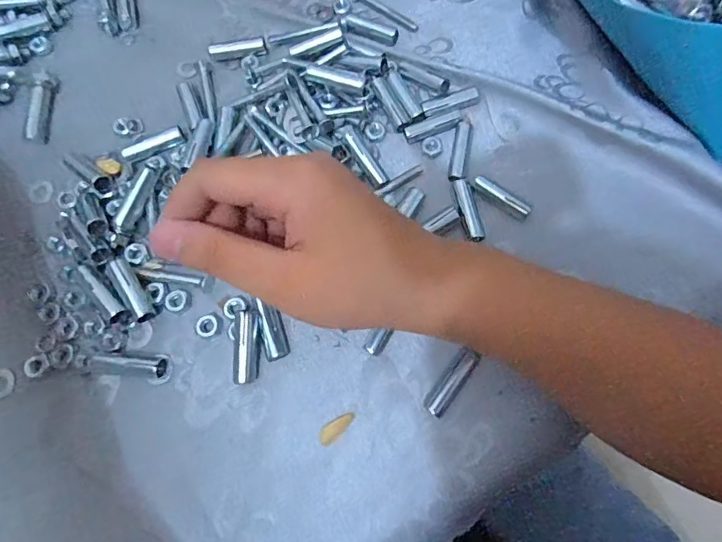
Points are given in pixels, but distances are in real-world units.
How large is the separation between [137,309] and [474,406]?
0.195 meters

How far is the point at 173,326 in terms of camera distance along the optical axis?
294 mm

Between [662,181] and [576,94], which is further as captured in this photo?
[576,94]

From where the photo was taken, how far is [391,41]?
0.321 m

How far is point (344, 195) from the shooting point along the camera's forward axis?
18.4 cm

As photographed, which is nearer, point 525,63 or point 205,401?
point 205,401

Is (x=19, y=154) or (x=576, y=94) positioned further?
(x=19, y=154)

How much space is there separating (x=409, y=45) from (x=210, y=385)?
0.837 ft

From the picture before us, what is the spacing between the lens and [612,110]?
0.942 feet

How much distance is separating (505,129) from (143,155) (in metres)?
0.239

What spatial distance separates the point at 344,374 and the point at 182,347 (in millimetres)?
96

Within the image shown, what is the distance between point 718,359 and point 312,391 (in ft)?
0.710

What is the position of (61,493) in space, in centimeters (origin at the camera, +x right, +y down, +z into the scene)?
(-15.4, 11.3, 28.0)

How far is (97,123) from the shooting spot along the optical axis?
33.4 centimetres

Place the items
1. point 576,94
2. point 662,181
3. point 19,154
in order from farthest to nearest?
point 19,154 → point 576,94 → point 662,181

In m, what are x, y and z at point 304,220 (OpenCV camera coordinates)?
(-0.020, -0.020, 0.182)

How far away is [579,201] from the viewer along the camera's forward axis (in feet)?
0.933

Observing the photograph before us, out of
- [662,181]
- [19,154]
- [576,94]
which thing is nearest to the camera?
[662,181]

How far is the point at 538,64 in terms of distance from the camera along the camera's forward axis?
0.311 meters

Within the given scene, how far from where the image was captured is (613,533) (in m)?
0.400

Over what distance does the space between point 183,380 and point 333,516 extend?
4.34 inches

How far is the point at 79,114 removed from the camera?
0.337 m

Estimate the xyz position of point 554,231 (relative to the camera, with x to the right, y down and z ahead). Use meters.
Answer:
(0.122, -0.026, 0.287)
